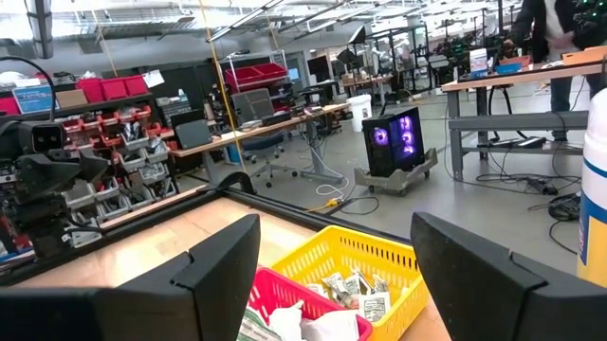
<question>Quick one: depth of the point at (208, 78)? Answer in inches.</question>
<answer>214.0 inches</answer>
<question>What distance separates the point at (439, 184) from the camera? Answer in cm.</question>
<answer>270.2 centimetres</answer>
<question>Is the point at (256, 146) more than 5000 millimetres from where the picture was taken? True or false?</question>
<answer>False</answer>
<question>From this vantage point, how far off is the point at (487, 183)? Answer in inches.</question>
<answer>99.0 inches</answer>
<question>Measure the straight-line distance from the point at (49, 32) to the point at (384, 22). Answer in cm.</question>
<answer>494.9 centimetres</answer>
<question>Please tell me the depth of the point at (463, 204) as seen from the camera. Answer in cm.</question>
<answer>227.9 centimetres</answer>
